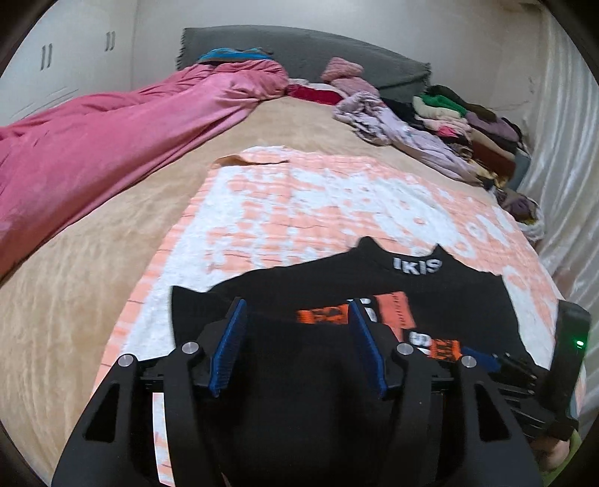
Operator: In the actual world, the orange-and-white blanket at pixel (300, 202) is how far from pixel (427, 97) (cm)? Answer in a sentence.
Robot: Between the orange-and-white blanket at pixel (300, 202) and pixel (427, 97), the distance is 181.6cm.
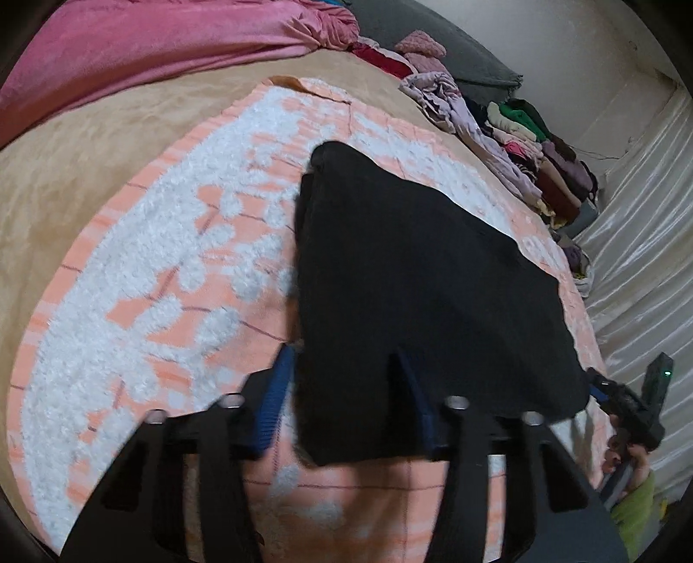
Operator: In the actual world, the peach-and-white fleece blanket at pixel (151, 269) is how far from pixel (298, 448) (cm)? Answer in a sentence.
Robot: Between the peach-and-white fleece blanket at pixel (151, 269) and pixel (298, 448), the distance is 12.0cm.
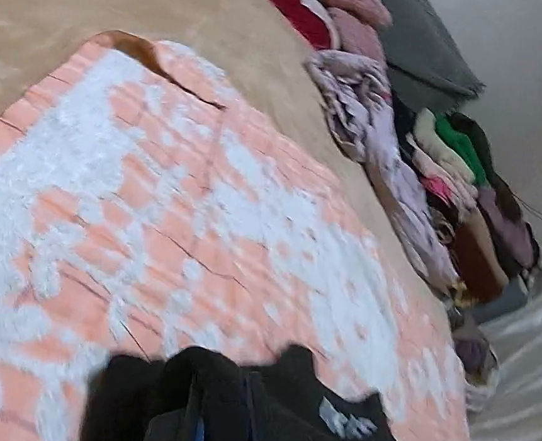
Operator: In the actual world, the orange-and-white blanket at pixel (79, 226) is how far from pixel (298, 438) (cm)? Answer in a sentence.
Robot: Between the orange-and-white blanket at pixel (79, 226) and pixel (298, 438), the distance is 16.6cm.
